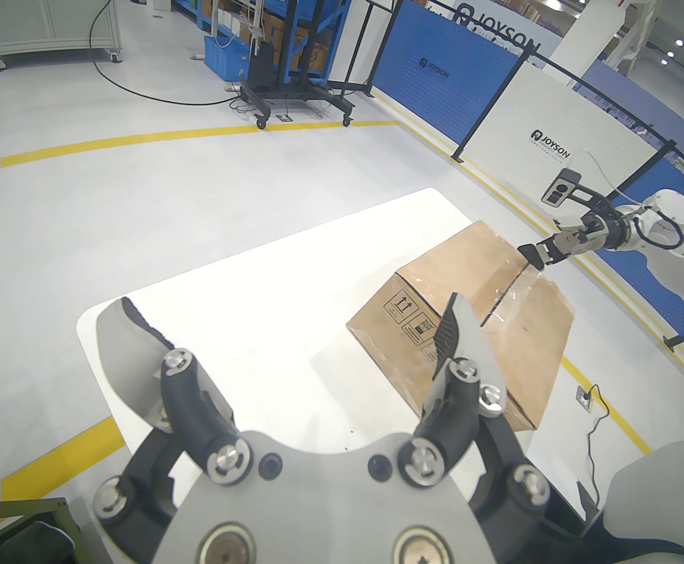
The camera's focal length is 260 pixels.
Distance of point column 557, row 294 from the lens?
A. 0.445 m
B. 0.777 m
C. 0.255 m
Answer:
A
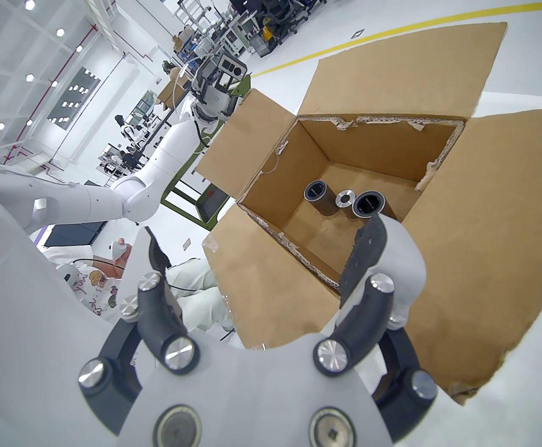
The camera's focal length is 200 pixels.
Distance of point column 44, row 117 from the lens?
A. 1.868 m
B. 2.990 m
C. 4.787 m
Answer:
C
